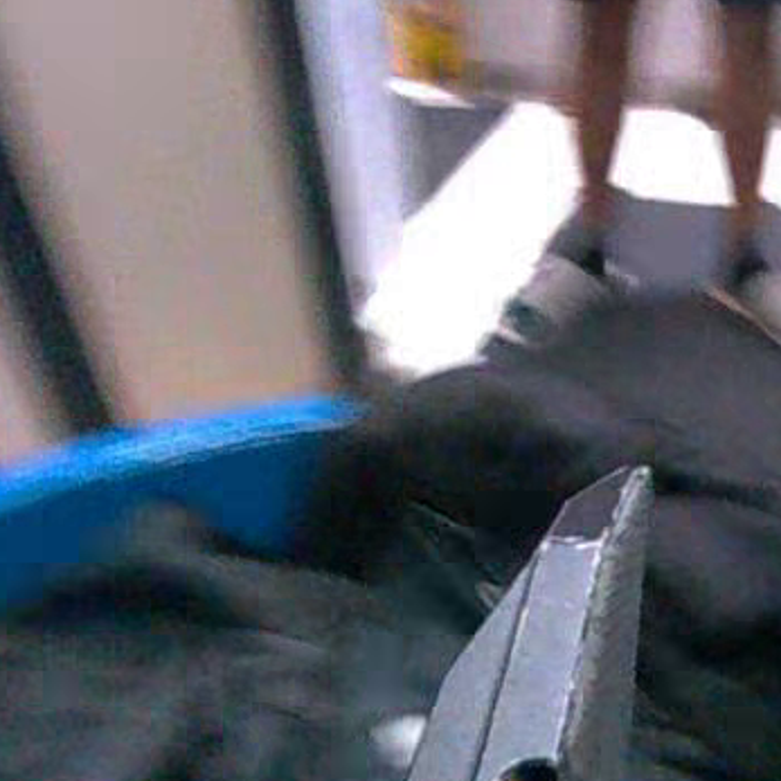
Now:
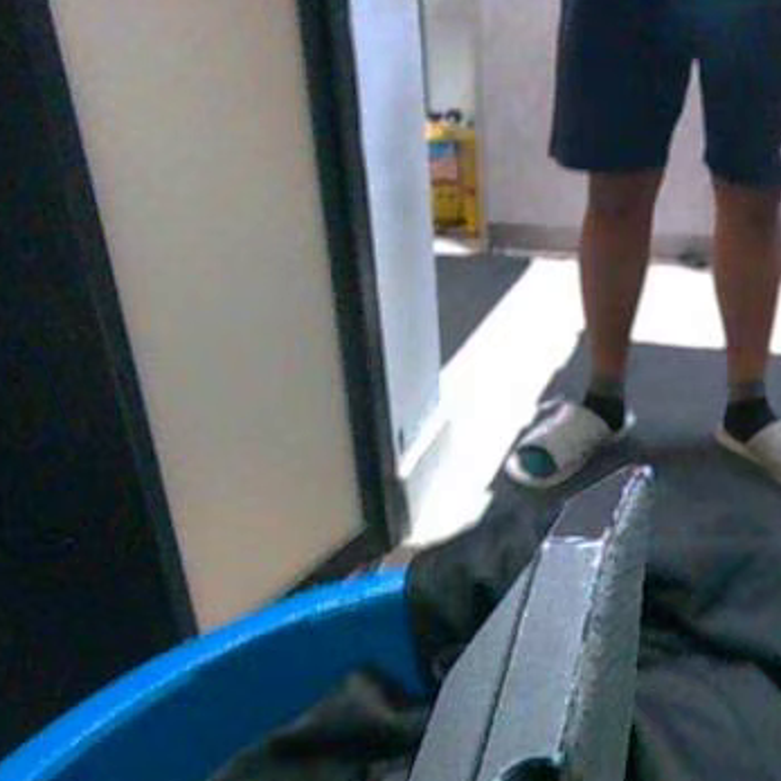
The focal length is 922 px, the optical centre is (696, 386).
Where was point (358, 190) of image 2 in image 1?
[292, 6]
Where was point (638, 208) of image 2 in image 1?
[617, 35]
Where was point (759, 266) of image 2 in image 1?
[753, 103]
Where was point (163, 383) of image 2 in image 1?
[68, 222]
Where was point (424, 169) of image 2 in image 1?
out of view
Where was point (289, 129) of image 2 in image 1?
out of view
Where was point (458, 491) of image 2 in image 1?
[431, 347]
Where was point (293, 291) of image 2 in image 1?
[222, 122]
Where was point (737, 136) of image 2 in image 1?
out of view
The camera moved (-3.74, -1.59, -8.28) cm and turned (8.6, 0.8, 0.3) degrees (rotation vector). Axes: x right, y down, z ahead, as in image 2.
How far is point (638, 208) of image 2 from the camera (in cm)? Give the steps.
Same point in image 1: (617, 35)
Lens distortion: small
Without the rotation = (617, 35) rotated by (-8.6, -0.8, -0.3) degrees = (606, 186)
Disparity in x = 606 - 638 = -32 px
Pixels from centre = 606 - 696 = -90 px
Depth = (focal length * move right - pixels from centre * move ahead) / disparity = (922 * (-3.74) - (-90) * (-8.28)) / (-32) = (-3448.28 - 745.2) / (-32) = -4193.48 / (-32) = 131.0 cm
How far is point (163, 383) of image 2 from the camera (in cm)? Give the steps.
Same point in image 1: (68, 222)
Lens distortion: small
Without the rotation = (68, 222) rotated by (-8.6, -0.8, -0.3) degrees = (58, 364)
Disparity in x = 58 - 163 = -105 px
Pixels from centre = 58 - 696 = -638 px
Depth = (focal length * move right - pixels from centre * move ahead) / disparity = (922 * (-3.74) - (-638) * (-8.28)) / (-105) = (-3448.28 - 5282.64) / (-105) = -8730.92 / (-105) = 83.2 cm
